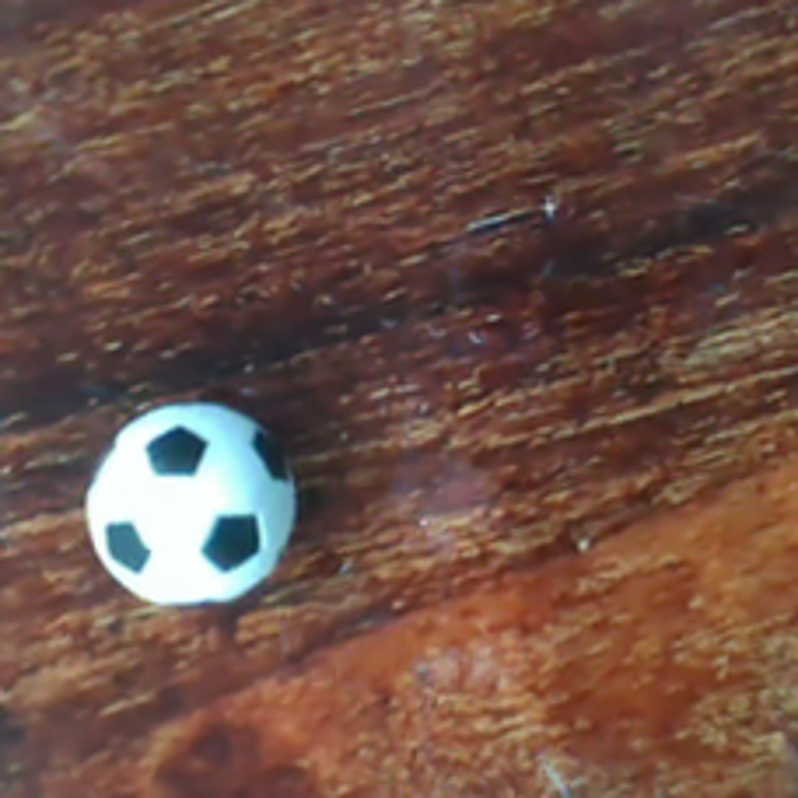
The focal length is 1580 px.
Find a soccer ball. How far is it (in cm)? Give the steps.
Location: (190, 498)
Edges: (147, 595), (238, 414)
Apparent size = √((238 - 147)² + (595 - 414)²) = 203 px
Actual size ≈ 3.4 cm
Distance = focal length · actual size / apparent size = 1580 · 3.4 / 203 = 26.5 cm
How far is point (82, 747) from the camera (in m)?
0.301
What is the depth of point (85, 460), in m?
0.297
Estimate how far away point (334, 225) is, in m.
0.292
